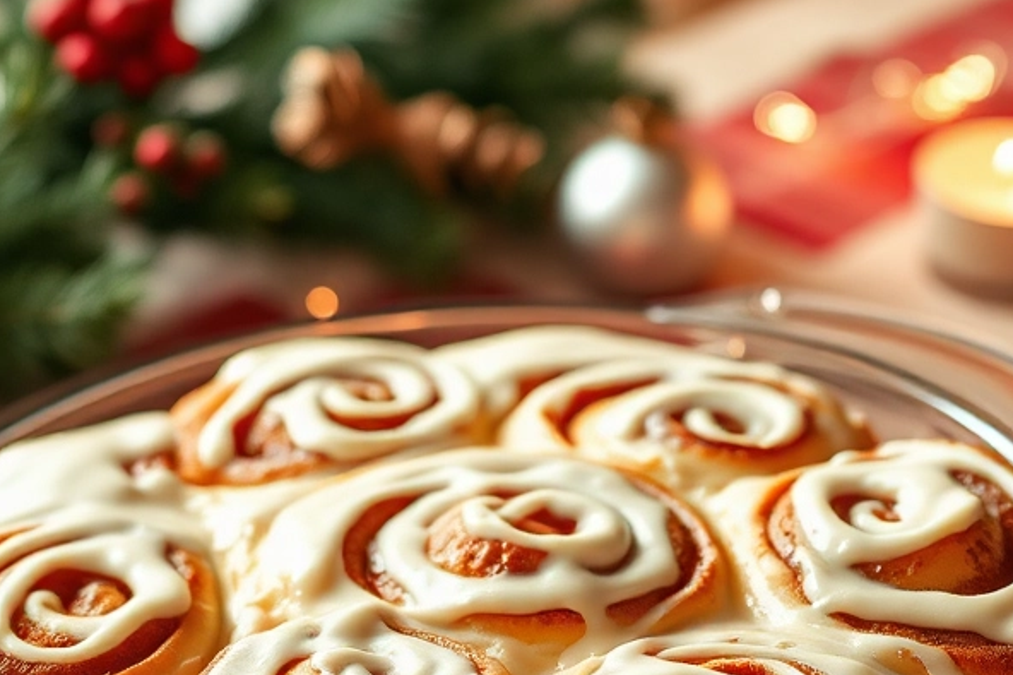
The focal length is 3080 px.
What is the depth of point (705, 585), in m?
0.582
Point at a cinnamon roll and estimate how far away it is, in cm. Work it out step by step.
Position in the image: (493, 550)
Endpoints: (264, 540), (722, 559)
Size in pixels = √((722 - 264)² + (559 - 540)²) = 458 px
True size ≈ 8.7 cm
Distance from the camera = focal length × true size / size in pixels = 3080 × 8.7 / 458 = 58.5 cm
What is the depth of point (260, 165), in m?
0.821
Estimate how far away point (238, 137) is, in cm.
82.8
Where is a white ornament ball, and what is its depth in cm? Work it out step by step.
Position in the image: (644, 215)
Endpoints: (558, 184), (722, 244)
Size in pixels = √((722 - 558)² + (244 - 184)²) = 175 px
True size ≈ 4.5 cm
Distance from the camera = focal length × true size / size in pixels = 3080 × 4.5 / 175 = 79.2 cm
